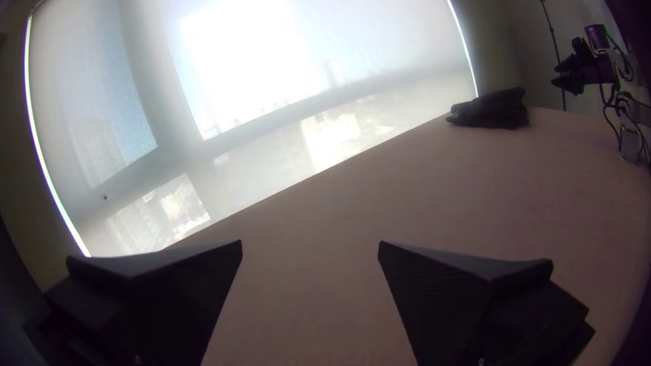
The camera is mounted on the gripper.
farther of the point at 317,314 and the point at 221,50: the point at 221,50
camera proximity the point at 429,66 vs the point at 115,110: the point at 115,110
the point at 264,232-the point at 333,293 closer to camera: the point at 333,293
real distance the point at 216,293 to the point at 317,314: 15 cm
